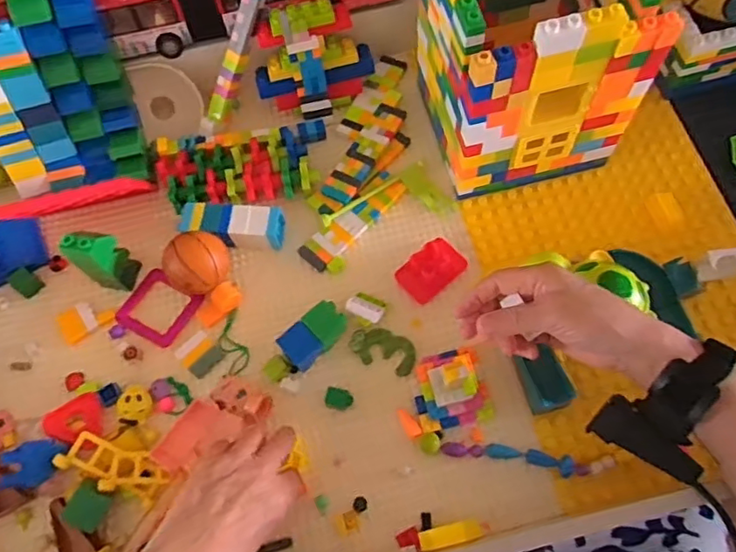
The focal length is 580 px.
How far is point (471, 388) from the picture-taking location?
48.8 centimetres

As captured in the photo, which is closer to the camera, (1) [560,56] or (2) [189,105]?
(1) [560,56]

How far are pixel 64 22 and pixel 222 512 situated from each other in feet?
1.485

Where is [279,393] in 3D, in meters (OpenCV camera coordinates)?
(-0.080, 0.106, 0.531)

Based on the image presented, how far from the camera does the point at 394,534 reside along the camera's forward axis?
48.2cm

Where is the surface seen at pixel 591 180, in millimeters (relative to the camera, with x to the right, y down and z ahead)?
(231, -99, 594)

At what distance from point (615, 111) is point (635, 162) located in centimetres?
11.4

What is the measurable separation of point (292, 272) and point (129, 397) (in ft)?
0.607

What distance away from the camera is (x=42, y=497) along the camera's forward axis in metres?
0.510

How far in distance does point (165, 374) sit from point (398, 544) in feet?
0.832

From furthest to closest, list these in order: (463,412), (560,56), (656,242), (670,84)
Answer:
(670,84)
(656,242)
(463,412)
(560,56)

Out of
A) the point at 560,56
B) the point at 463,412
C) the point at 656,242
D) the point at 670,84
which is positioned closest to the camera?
the point at 560,56

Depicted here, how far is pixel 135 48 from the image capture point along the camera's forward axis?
587 millimetres

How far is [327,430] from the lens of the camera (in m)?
0.516

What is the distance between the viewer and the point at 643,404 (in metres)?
0.427

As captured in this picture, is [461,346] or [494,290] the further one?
[461,346]

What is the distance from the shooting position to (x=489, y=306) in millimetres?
450

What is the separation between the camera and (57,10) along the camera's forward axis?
0.528 meters

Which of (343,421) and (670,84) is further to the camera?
(670,84)

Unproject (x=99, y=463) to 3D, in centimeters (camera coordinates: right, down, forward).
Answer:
(-22.7, 15.8, 50.1)

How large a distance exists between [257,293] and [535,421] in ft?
0.941

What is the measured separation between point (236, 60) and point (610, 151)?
1.281 feet

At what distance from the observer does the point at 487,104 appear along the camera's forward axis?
0.468 meters
